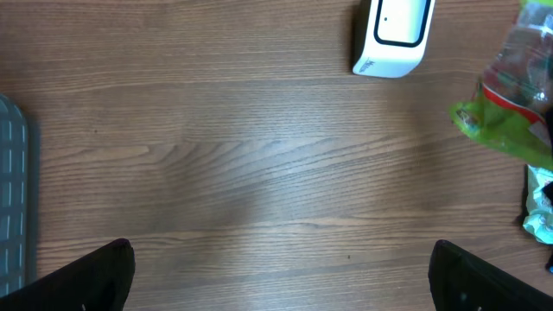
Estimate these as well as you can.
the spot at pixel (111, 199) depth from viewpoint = 38.7 centimeters
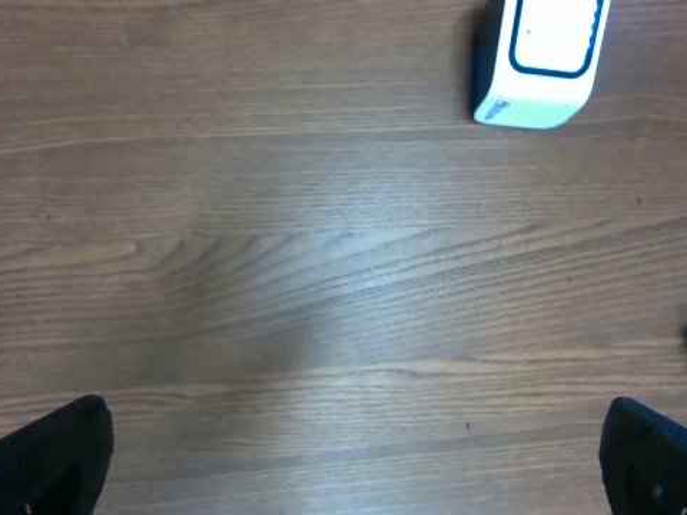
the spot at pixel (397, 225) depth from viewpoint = 42.6 centimeters
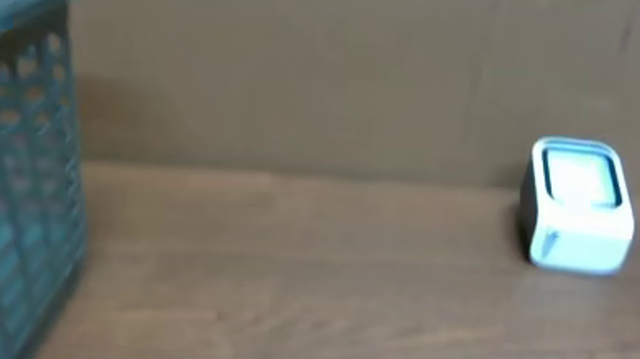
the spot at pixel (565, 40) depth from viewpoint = 61.6 centimeters
